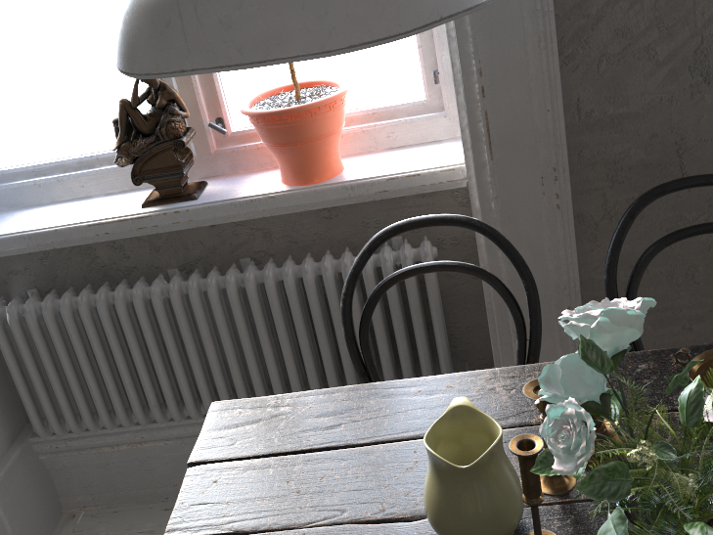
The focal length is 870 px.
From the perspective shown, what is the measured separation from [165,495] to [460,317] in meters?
1.03

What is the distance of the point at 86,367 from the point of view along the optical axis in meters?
2.27

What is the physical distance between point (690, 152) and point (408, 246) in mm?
669

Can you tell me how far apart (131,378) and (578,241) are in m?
1.20

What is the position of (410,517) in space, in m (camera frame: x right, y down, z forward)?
(0.08, 0.36, 1.25)

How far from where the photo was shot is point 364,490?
4.31 feet

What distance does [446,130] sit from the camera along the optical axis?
86.3 inches

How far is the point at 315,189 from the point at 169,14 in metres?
1.38

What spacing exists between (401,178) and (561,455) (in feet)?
4.19

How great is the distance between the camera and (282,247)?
220cm

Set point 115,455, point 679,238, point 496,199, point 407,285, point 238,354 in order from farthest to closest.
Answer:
point 115,455 > point 238,354 > point 407,285 > point 496,199 > point 679,238

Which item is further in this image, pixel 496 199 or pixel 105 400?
pixel 105 400

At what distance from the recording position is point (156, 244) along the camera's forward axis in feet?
7.28

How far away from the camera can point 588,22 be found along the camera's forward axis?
1.70 m

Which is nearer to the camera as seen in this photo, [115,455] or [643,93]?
[643,93]

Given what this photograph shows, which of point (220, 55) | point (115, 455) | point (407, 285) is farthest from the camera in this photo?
point (115, 455)

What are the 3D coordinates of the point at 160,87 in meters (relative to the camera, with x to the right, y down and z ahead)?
(-0.47, -0.43, 2.09)

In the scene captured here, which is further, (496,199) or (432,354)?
(432,354)

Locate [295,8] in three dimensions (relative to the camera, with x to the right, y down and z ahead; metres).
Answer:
(-0.05, -0.19, 0.65)

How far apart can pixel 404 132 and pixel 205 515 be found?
1.18 m

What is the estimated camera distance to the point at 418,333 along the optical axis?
2156mm

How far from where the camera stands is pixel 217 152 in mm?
2263

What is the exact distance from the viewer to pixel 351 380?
7.33ft
